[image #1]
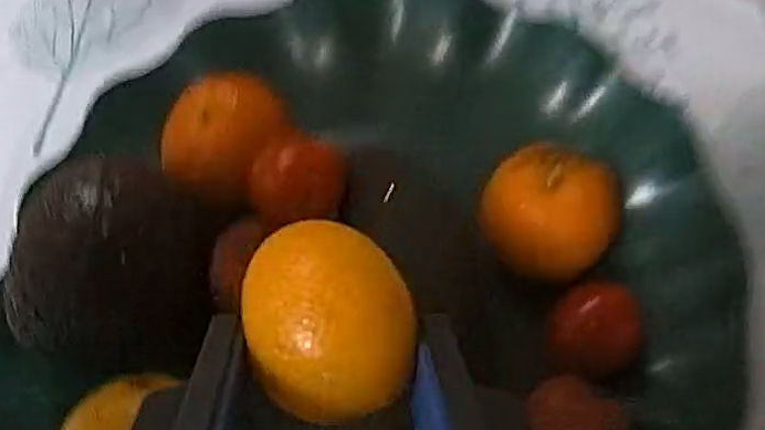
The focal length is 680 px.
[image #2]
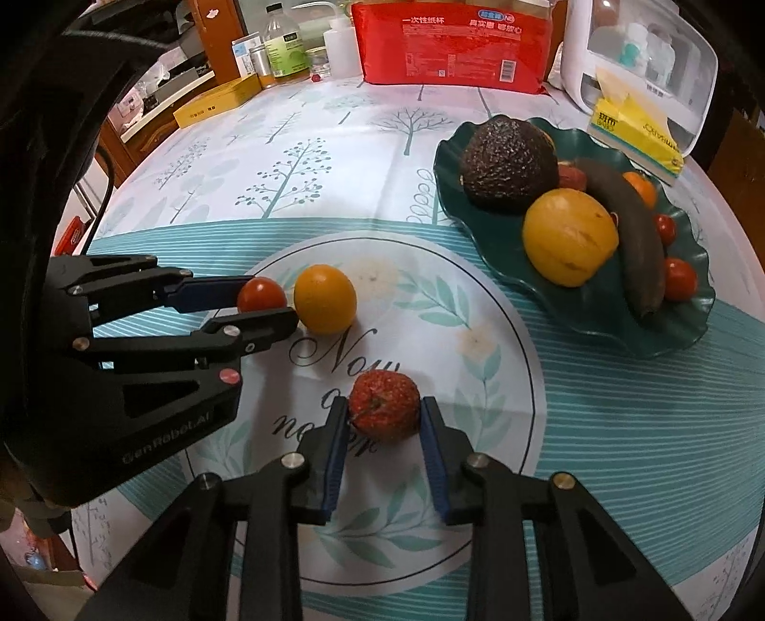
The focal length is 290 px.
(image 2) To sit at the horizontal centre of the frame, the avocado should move left.
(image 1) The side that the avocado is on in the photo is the left.
